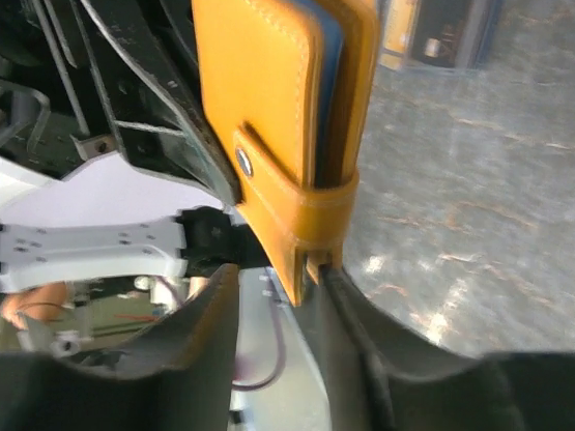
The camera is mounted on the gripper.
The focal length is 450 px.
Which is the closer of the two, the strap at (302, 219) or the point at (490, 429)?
Pretty sure it's the point at (490, 429).
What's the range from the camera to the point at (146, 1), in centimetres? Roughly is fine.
18 centimetres, roughly.
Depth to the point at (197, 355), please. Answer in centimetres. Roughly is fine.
Approximately 7 centimetres.
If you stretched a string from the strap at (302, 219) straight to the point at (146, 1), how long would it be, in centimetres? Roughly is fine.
The distance is about 12 centimetres.
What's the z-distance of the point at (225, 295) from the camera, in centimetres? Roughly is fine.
11 centimetres or so.
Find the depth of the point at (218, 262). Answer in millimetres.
The depth is 551 millimetres.
